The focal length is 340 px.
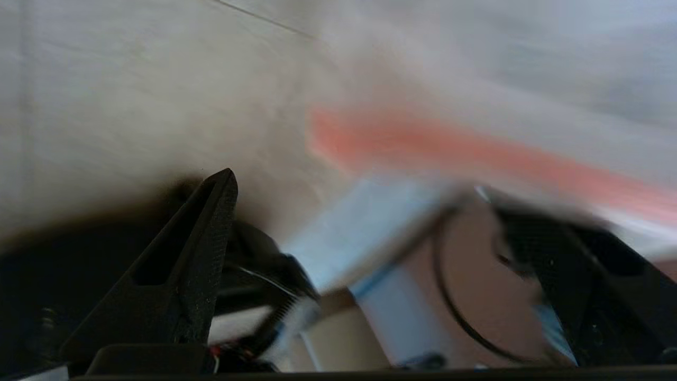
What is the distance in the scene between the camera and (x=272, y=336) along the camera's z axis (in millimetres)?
553

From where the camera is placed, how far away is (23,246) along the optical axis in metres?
0.485

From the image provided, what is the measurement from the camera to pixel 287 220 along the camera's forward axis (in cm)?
80.1

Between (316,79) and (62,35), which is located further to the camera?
(316,79)

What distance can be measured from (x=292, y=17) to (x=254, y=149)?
8.95 inches

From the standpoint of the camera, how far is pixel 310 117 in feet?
1.864

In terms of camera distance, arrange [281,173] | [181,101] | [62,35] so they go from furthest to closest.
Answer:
[281,173] > [181,101] > [62,35]

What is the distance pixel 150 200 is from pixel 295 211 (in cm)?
32.0

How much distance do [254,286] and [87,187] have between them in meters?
0.268

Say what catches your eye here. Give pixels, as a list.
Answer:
- orange-red band (449, 154)

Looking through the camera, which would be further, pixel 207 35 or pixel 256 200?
pixel 256 200

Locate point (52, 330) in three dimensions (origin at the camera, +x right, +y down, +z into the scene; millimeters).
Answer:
(-341, 161, 404)

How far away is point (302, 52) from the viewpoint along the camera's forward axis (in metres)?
0.463

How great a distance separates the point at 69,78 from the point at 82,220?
241 mm

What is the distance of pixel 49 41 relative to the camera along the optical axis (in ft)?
1.063

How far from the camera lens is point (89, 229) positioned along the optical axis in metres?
0.516

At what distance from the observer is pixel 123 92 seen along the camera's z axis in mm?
396

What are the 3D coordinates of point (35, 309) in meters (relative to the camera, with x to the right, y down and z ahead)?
(-0.375, 0.142, 0.420)
